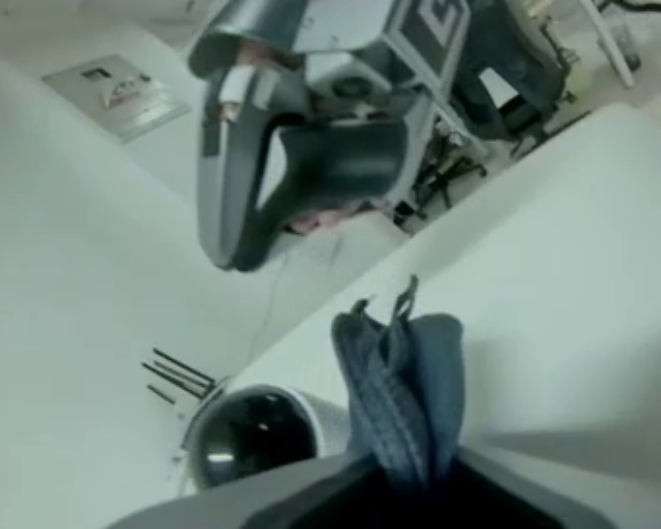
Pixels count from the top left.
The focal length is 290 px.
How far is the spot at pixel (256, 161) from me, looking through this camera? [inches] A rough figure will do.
6 in
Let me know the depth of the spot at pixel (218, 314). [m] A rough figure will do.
1.11 m
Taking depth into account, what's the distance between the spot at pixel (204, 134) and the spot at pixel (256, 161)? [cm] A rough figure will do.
3 cm
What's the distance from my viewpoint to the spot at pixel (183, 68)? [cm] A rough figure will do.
149 cm
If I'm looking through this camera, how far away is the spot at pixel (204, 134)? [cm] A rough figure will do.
14 cm
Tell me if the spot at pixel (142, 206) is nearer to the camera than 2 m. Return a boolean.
True
